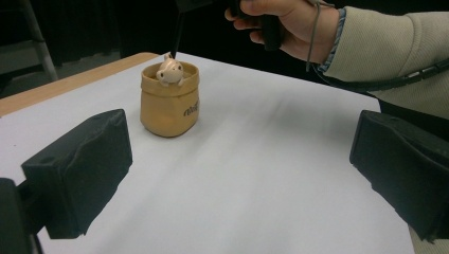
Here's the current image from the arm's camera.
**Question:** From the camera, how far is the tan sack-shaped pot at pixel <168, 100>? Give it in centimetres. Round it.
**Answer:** 28 cm

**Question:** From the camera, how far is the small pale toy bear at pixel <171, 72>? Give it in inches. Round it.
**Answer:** 10 in

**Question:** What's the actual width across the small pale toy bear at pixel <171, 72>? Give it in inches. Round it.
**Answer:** 1 in

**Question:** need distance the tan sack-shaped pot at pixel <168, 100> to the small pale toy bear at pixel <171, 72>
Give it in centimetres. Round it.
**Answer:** 4 cm

